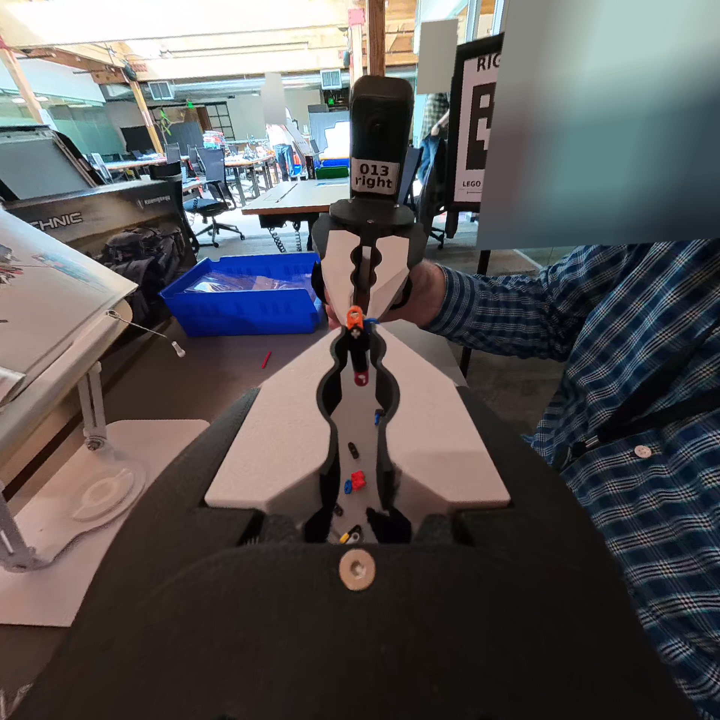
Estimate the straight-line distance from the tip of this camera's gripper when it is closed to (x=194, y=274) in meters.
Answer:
0.656

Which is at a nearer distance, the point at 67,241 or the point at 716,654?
the point at 716,654

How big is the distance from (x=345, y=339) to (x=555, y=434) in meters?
0.351

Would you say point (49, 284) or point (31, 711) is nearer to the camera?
point (31, 711)

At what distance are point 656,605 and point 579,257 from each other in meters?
0.333

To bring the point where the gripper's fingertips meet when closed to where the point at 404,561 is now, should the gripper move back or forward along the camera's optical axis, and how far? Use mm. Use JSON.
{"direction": "back", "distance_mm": 102}

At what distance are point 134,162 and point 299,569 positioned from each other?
6503mm

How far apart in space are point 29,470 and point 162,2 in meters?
6.863

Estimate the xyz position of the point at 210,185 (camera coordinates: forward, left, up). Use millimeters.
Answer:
(3534, 1748, 2047)

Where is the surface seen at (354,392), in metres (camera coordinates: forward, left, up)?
(0.464, 0.009, -0.050)

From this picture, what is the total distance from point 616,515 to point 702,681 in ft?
0.327

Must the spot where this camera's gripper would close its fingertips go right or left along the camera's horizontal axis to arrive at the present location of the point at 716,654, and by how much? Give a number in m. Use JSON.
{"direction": "right", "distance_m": 0.229}

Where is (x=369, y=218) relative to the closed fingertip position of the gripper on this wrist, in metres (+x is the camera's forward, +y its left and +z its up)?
(0.095, -0.008, 0.101)

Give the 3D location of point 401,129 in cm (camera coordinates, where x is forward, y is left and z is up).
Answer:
(22.1, -3.0, 16.8)

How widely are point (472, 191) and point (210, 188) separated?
389.2 centimetres

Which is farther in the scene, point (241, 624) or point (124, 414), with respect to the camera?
point (124, 414)

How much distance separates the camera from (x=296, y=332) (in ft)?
2.003

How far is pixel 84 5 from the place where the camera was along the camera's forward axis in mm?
4106

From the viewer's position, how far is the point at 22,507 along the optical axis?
341mm

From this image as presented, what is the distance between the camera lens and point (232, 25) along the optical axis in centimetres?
453.1

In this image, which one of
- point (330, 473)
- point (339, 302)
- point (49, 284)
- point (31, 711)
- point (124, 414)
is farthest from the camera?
point (124, 414)

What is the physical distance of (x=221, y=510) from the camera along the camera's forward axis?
62mm

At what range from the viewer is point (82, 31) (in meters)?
4.260

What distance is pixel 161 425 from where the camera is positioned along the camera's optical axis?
0.427 m

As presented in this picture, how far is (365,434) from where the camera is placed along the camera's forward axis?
15.74 inches

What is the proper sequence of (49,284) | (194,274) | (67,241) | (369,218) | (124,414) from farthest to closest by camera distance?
(194,274), (67,241), (124,414), (49,284), (369,218)

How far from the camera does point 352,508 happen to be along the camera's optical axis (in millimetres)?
320
